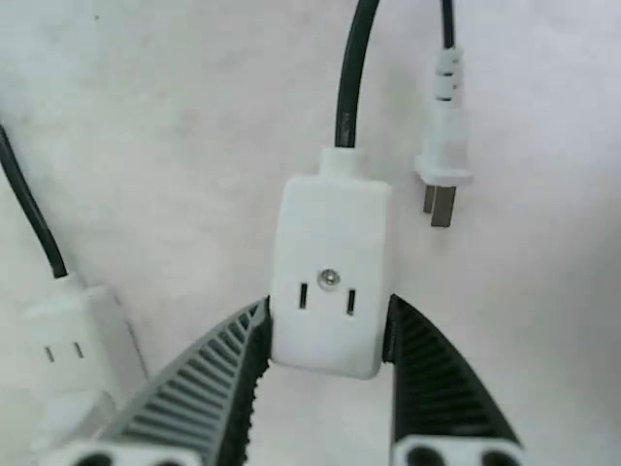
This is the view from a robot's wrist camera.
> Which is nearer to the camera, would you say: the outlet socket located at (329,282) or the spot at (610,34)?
Pretty sure it's the outlet socket located at (329,282).
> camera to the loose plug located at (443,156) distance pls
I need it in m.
0.148 m from the camera.
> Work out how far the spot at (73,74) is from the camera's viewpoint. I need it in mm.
Roughly 156 mm from the viewpoint.
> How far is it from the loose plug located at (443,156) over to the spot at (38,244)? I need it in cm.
About 15.8 cm, straight-line.
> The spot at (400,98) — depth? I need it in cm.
Around 14.6 cm.
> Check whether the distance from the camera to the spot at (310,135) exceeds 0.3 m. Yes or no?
no
